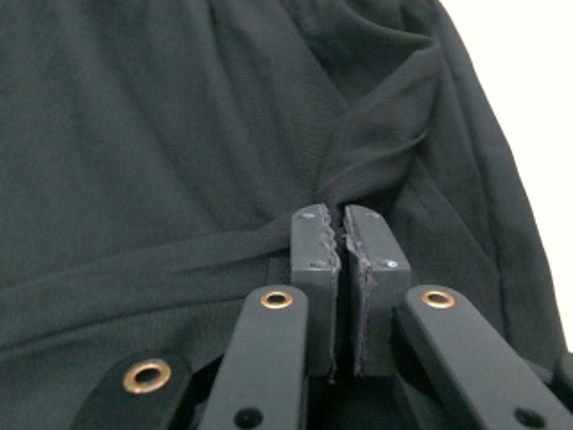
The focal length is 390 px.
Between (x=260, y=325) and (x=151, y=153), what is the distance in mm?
102

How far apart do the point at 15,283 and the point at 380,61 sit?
0.492ft

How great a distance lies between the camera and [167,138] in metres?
0.154

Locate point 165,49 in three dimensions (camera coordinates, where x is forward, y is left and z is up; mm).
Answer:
(178, 55, 75)

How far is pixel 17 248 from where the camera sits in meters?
0.126

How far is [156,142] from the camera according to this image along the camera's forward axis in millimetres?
151

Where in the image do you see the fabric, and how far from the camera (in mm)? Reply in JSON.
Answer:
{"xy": [102, 142], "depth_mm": 152}

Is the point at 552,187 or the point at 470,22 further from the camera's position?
the point at 470,22

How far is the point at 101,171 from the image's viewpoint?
14.4cm

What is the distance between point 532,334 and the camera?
85mm

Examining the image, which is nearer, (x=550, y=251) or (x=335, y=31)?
(x=550, y=251)

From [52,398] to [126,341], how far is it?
0.066 ft

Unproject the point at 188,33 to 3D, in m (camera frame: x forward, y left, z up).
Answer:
(0.180, 0.045, 0.083)

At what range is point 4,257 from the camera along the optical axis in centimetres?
12.4

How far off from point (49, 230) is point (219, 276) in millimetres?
64

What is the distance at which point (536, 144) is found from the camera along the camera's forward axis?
0.126m

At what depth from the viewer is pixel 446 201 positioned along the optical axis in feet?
0.355
